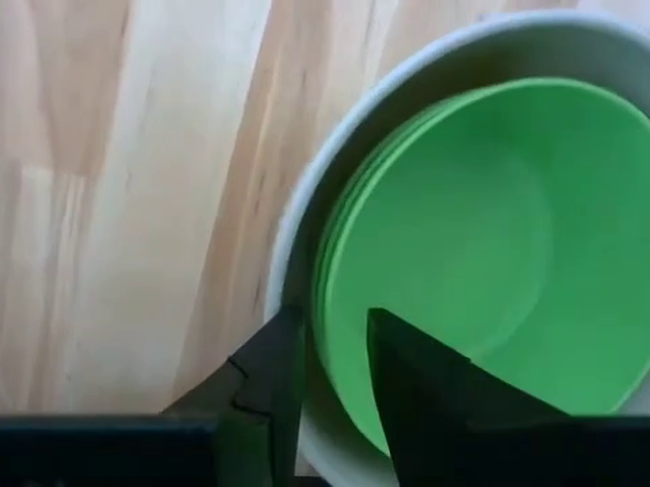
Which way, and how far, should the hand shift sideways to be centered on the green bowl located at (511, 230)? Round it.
7 cm to the right
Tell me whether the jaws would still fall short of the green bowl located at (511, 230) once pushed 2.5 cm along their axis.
yes
